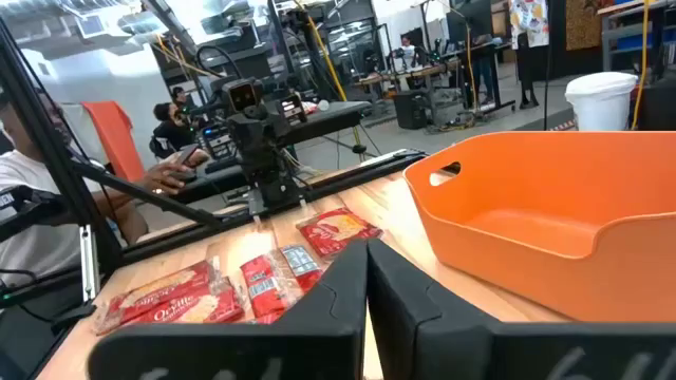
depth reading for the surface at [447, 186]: 465 mm.
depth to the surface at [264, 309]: 416 mm.
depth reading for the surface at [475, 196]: 494 mm.
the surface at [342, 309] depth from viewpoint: 62 mm.
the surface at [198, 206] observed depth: 975 mm.
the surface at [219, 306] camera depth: 455 mm.
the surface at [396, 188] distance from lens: 711 mm.
